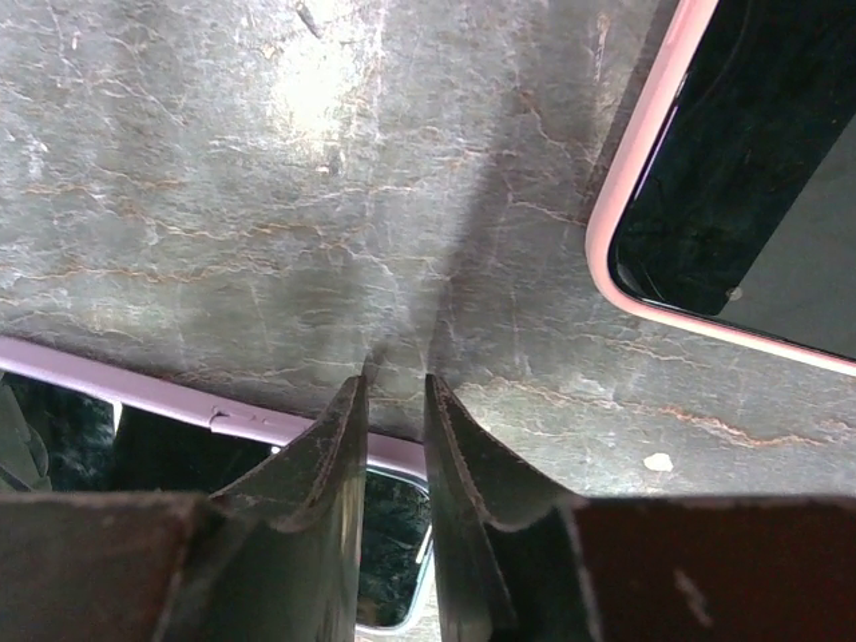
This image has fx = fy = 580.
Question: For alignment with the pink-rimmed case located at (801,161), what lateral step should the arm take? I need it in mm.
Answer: right 72 mm

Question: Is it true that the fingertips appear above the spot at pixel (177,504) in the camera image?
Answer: yes

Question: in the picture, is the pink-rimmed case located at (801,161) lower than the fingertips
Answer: no

